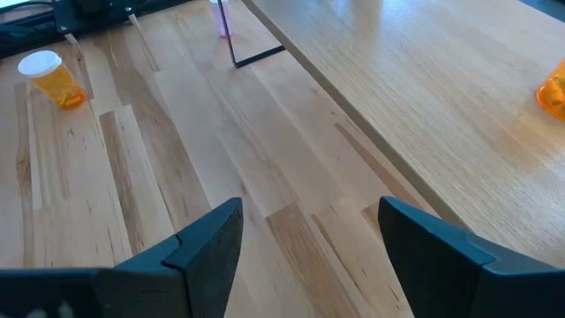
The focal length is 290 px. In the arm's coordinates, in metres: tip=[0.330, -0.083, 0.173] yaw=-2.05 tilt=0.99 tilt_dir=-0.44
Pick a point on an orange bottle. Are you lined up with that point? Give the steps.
Orange bottle: at (41, 67)
Going straight down, the gripper lands at: (312, 298)
Gap right in the image: about -0.325 m
Gap up in the image: about 0.251 m
Image right, in the arm's axes = (cos(yaw), sin(yaw)) = (cos(-2.05), sin(-2.05)) = (-0.461, -0.887)
Image up, in the arm's axes = (-sin(yaw), cos(yaw)) = (0.887, -0.461)
Move = gap right * image right + gap up * image up = -0.325 * (-0.461, -0.887) + 0.251 * (0.887, -0.461) = (0.372, 0.173) m
Target = tip + move = (0.330, -0.083) + (0.372, 0.173) = (0.702, 0.090) m
Length of the move = sqrt(0.372^2 + 0.173^2) = 0.410 m
Lined up (within 0.02 m)? 0.410 >= 0.02, so no
